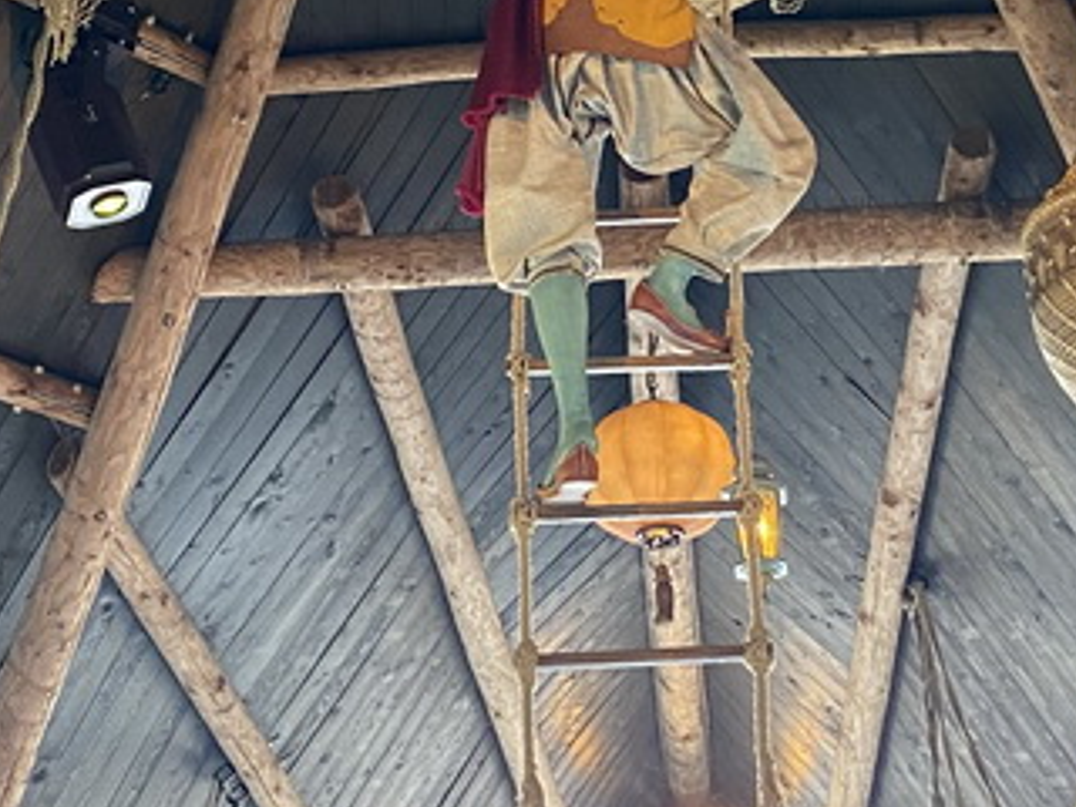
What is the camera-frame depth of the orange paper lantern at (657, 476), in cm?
530.9
